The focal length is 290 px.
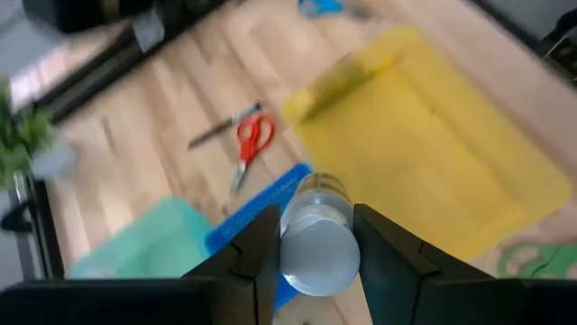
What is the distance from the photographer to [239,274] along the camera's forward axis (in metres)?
0.06

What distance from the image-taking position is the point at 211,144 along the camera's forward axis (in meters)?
0.45

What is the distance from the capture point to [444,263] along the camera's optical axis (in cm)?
6.4

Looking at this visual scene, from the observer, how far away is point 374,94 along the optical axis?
0.41 m

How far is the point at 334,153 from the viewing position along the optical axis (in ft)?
1.30

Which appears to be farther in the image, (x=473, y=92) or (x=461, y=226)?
(x=473, y=92)

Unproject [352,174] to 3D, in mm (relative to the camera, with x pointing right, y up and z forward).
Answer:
(80, -12, 382)

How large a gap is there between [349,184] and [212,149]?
0.702ft

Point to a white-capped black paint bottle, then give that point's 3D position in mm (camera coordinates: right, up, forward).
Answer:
[315,239], at (7, -23, 90)

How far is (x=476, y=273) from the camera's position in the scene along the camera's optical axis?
0.06 meters

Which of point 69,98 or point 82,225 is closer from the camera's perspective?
point 82,225

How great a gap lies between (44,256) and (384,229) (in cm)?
56.7

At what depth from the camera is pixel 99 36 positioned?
22.53 inches

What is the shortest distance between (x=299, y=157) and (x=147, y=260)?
0.27 m

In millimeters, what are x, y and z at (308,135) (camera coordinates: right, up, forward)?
(25, 42, 413)

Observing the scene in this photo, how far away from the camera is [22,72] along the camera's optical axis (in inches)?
24.04

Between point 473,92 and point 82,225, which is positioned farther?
point 82,225

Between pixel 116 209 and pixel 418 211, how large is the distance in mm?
446
